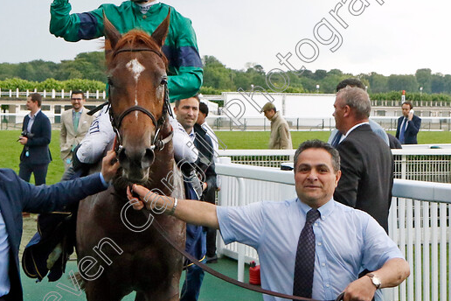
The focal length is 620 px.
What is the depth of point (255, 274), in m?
5.867
